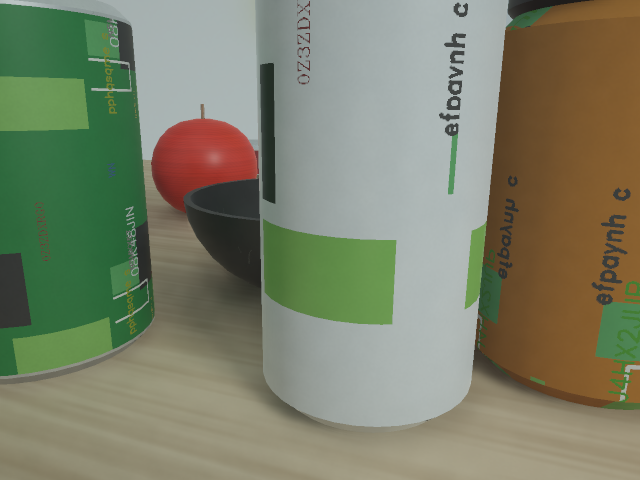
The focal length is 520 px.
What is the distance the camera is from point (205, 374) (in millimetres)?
161

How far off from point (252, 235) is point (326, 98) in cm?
8.9

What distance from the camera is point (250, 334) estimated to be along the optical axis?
188 mm

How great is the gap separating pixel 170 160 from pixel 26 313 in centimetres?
20.8

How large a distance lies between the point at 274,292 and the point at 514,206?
0.232 feet

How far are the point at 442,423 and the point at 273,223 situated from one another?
7.0 cm

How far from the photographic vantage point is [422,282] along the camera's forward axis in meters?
0.12

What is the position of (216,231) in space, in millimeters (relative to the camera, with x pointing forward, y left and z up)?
(198, 40, 3)

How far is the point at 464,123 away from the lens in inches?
4.41

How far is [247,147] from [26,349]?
0.771 ft

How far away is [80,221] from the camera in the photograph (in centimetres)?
14.9

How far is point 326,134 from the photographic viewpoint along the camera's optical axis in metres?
0.11

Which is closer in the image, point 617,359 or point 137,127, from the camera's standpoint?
point 617,359

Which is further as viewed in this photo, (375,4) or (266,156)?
(266,156)

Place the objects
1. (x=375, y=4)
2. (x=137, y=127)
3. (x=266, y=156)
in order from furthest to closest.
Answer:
(x=137, y=127), (x=266, y=156), (x=375, y=4)

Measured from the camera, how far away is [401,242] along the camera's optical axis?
11.4 centimetres

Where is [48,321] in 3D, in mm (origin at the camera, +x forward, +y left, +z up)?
(150, 79, -24)

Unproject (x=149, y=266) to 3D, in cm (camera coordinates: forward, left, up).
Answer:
(18.5, 6.1, -0.9)

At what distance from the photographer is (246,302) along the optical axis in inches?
8.57

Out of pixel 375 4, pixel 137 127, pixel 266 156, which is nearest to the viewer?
pixel 375 4

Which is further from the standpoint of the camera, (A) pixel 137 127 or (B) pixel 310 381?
(A) pixel 137 127

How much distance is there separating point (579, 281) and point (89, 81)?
0.14 meters

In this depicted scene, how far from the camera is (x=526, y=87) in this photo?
136 mm
